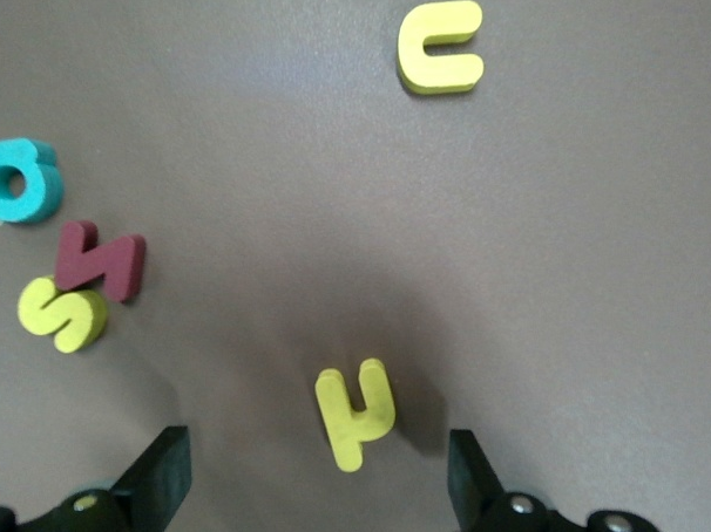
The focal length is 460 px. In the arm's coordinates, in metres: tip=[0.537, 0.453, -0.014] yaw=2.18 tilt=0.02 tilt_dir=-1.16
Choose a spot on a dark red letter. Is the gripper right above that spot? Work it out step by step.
Dark red letter: at (101, 263)
Where the gripper would land: (323, 441)
Error right in the image ≈ -0.067 m
Error up in the image ≈ 0.067 m
Image right, in the arm's axes = (cos(yaw), sin(yaw)) = (cos(2.18), sin(2.18)) = (-0.572, 0.820)
Image up, in the arm's axes = (-sin(yaw), cos(yaw)) = (-0.820, -0.572)
Move = error right × image right + error up × image up = -0.067 × (-0.572, 0.820) + 0.067 × (-0.820, -0.572) = (-0.017, -0.093) m
Goal = tip + move = (0.537, 0.453) + (-0.017, -0.093) = (0.520, 0.360) m
Length of the move = √((-0.017)² + (-0.093)²) = 0.095 m
Lined up (within 0.02 m)? 0.095 ≥ 0.02, so no
